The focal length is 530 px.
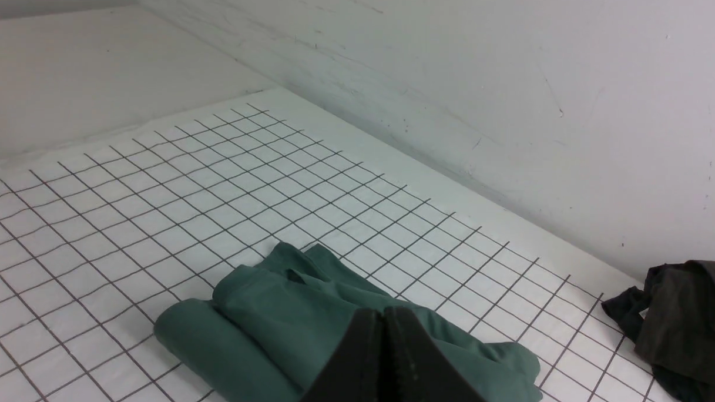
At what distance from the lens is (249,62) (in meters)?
1.232

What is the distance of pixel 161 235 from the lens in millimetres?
712

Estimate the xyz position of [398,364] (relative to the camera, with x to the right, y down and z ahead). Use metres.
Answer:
(0.007, 0.028, 0.090)

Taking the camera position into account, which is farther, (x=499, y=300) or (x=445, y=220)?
(x=445, y=220)

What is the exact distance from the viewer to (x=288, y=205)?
806mm

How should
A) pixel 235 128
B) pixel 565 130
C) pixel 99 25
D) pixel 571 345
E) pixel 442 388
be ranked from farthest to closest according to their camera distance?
pixel 99 25
pixel 235 128
pixel 565 130
pixel 571 345
pixel 442 388

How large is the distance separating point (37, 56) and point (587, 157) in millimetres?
1080

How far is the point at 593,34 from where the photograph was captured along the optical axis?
2.320ft

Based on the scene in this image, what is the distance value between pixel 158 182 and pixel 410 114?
444 mm

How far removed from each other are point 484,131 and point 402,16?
23.8 cm

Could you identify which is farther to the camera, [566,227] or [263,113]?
[263,113]

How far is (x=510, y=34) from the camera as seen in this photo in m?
0.784

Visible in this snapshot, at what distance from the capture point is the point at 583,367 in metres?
0.612

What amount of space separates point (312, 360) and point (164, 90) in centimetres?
76.0

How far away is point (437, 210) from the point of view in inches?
33.15

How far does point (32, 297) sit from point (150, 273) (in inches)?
4.83

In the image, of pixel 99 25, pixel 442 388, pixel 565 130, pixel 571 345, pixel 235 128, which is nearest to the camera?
pixel 442 388

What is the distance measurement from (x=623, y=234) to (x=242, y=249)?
54.3cm

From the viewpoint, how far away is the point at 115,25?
4.360ft

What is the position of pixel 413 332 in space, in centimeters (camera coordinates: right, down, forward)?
(1.1, 2.5, 10.1)

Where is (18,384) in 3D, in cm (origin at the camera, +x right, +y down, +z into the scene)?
(-31.9, 17.3, 50.6)

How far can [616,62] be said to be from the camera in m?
0.700

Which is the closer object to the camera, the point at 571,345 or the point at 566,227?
the point at 571,345
